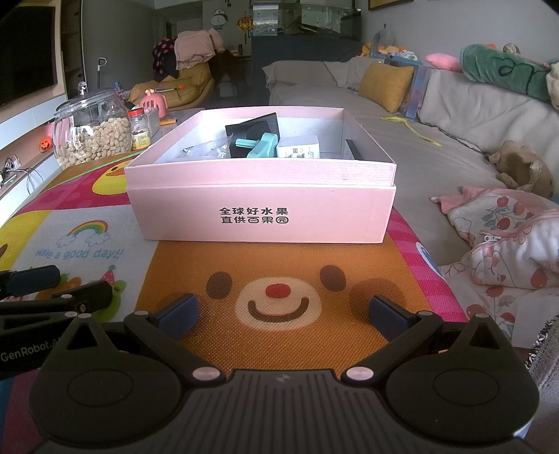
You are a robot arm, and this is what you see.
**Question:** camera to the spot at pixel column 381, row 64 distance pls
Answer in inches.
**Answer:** Approx. 44.1 inches.

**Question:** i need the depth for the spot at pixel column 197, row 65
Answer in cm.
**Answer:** Approx. 196.8 centimeters.

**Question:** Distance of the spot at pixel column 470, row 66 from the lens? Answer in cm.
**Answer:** Approx. 57.4 centimeters.

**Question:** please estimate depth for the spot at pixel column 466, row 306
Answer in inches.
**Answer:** Approx. 8.0 inches.

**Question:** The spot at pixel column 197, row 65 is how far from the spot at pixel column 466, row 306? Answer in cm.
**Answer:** Approx. 262.8 centimeters.

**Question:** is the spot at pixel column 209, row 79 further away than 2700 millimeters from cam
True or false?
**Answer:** False.

